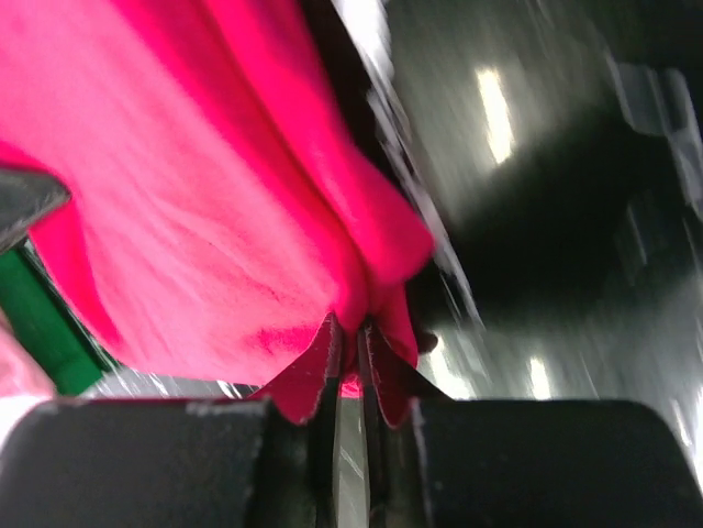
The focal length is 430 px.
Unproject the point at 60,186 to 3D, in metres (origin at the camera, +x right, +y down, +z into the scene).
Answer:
(-0.146, -0.041, 0.211)

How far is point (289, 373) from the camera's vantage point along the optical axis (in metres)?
0.095

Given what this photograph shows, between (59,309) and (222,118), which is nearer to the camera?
(222,118)

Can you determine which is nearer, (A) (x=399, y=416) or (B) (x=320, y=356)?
(A) (x=399, y=416)

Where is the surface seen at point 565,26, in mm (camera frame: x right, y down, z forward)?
(37, -42, 75)

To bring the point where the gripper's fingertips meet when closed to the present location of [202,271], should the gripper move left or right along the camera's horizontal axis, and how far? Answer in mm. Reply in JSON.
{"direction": "left", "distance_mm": 60}

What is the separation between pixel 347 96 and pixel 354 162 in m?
0.017

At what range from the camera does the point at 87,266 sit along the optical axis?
23.2cm

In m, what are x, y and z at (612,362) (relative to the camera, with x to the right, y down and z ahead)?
(0.062, 0.023, 0.103)

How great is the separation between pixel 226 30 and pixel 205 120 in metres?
0.025

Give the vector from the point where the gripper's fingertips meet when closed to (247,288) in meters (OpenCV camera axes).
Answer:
(-0.039, -0.012, 0.012)

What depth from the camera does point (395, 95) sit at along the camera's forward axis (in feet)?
0.332

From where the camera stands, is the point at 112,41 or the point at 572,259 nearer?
the point at 572,259

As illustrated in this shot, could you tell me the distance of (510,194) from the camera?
97 mm

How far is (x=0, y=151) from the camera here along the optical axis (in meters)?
0.210

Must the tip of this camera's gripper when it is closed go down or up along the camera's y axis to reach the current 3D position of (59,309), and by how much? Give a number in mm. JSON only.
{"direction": "down", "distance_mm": 30}

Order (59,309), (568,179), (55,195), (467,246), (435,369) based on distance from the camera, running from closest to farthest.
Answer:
(568,179), (467,246), (435,369), (55,195), (59,309)

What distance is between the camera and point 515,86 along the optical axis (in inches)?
3.33

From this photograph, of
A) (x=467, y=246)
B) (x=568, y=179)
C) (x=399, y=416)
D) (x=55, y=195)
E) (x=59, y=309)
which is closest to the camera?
(x=399, y=416)

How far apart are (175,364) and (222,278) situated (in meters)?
0.091

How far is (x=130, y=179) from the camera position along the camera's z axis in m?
0.171

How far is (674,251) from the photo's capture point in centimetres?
8.2

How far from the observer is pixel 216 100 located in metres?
0.118

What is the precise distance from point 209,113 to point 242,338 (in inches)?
3.79

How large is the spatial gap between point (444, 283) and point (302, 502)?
0.244ft

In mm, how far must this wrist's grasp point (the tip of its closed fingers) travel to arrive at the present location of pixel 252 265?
40

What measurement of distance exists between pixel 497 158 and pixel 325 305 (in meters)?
0.067
